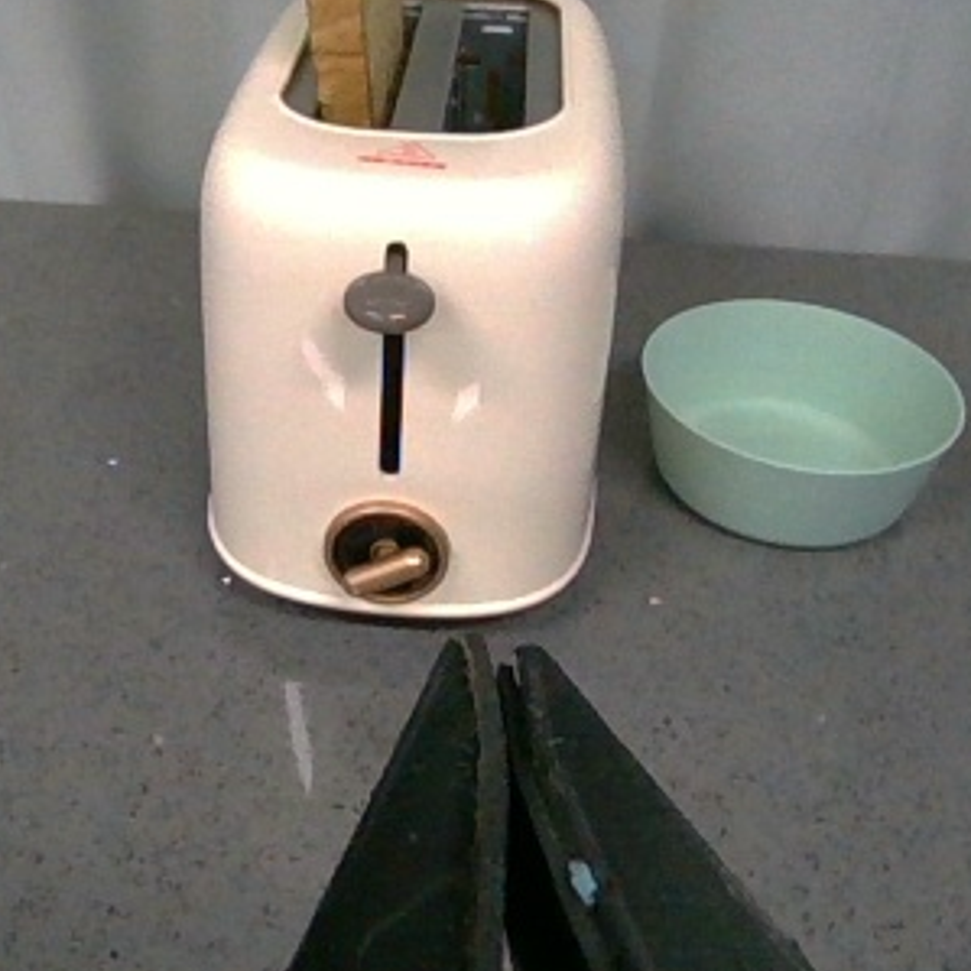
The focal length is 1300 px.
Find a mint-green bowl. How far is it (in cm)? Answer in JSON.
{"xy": [800, 420], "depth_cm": 54.4}
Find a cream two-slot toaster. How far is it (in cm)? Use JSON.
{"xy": [404, 300], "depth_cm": 33.7}
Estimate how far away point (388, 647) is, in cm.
43.3
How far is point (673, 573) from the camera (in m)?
0.47
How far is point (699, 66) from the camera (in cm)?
65.1
